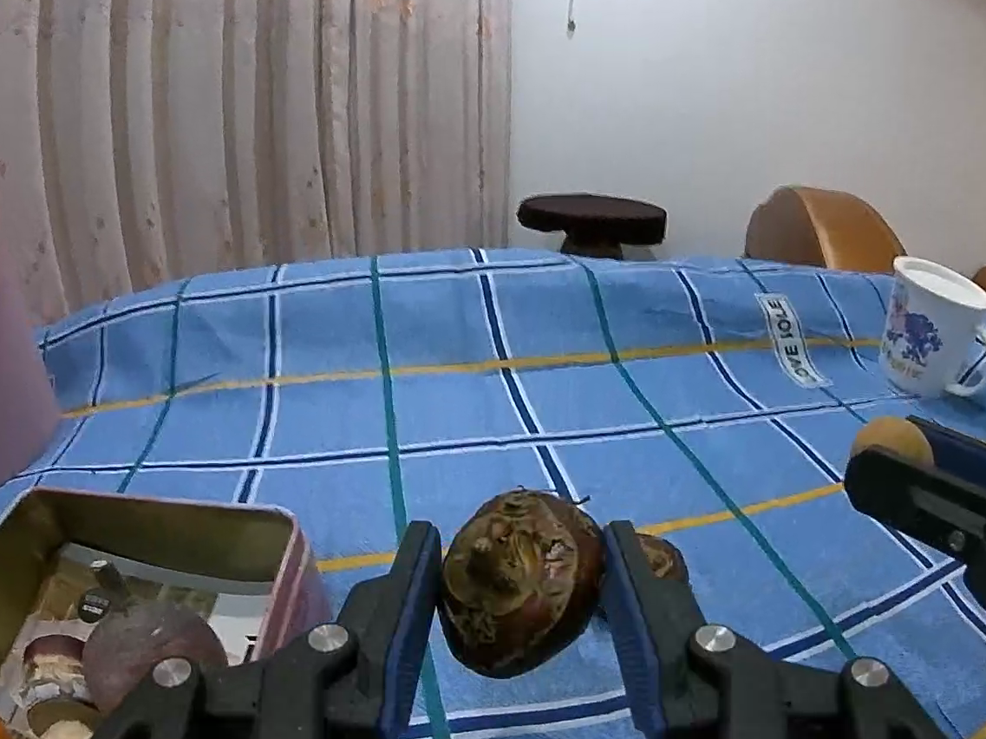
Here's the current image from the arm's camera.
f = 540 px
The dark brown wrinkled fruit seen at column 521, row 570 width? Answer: 3.4 centimeters wide.
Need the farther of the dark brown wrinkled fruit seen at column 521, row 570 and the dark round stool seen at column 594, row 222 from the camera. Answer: That would be the dark round stool.
